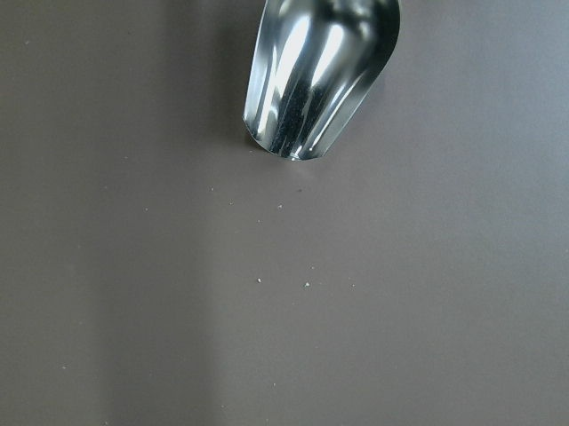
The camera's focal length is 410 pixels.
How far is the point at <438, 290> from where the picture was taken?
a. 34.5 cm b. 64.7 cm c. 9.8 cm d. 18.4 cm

a

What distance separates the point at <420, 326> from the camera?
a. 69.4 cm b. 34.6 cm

b

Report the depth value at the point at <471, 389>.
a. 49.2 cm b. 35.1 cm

b

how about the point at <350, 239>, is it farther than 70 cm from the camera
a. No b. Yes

a

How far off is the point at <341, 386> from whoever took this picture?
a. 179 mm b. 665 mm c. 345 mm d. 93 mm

c

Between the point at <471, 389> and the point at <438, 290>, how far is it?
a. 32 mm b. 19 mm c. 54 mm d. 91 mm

d

